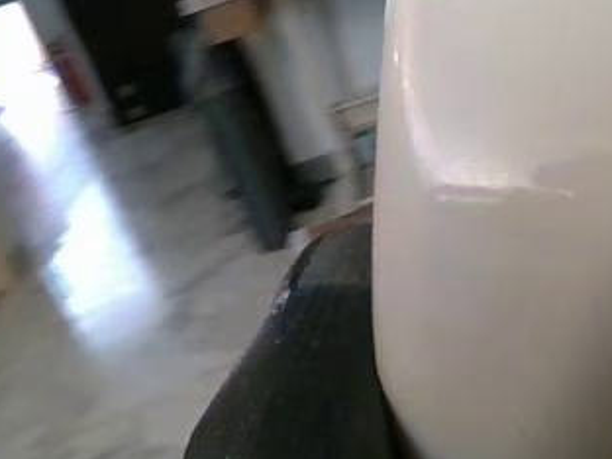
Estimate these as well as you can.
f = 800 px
Looking through the camera, the spot at pixel (416, 322) is about 2 inches away.
Looking through the camera, the spot at pixel (367, 301) is about 3 inches away.
Looking through the camera, the spot at pixel (446, 283) is about 2 inches away.
Looking through the camera, the spot at pixel (534, 440) is about 2 inches away.
Looking through the camera, the spot at pixel (432, 389) is about 2 inches away.
Looking through the camera, the spot at pixel (571, 434) is about 2 inches away.
